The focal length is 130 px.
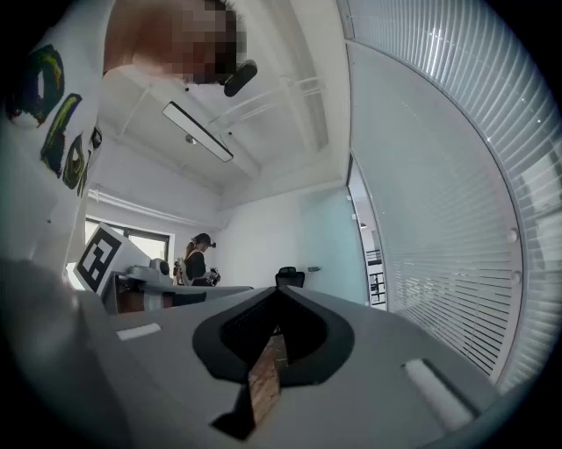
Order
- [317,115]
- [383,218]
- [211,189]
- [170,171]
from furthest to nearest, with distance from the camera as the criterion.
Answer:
[211,189]
[170,171]
[317,115]
[383,218]

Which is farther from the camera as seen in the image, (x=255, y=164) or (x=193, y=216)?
(x=255, y=164)

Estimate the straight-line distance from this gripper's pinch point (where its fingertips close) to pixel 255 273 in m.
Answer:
2.606

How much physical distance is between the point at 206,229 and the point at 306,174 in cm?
267.4

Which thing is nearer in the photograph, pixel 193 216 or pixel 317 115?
pixel 317 115

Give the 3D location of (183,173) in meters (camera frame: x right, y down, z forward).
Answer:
(-2.149, -1.080, 2.438)

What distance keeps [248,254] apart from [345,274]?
6.099 ft

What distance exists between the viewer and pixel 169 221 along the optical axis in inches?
88.67

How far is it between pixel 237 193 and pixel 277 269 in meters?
2.049

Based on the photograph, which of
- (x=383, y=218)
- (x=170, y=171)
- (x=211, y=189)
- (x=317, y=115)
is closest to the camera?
(x=383, y=218)

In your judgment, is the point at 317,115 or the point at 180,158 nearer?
the point at 317,115

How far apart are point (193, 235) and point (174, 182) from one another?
121.7 centimetres

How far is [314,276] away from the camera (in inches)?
81.95

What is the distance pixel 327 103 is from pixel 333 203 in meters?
1.607

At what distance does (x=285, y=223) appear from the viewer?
247.4cm

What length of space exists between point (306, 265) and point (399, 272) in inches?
60.56

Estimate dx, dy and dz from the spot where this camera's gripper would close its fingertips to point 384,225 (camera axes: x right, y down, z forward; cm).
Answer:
(86.5, -2.3, 84.6)

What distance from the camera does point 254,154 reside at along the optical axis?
2728 mm

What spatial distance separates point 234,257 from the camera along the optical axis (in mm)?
2750

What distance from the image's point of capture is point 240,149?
2.465 meters

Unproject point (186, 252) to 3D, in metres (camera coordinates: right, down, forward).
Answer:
(-1.201, 0.379, 1.447)

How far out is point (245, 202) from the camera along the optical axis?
2.997m

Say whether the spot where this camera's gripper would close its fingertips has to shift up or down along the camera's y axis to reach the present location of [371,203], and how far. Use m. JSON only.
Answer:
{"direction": "up", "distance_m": 0.230}

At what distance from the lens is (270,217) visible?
2.617 metres

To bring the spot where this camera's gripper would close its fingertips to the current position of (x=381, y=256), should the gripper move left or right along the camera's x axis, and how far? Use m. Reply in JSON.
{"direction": "right", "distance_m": 0.923}

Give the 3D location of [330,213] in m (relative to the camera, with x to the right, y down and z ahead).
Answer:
(0.842, -0.150, 2.208)

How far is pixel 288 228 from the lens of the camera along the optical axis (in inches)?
95.82
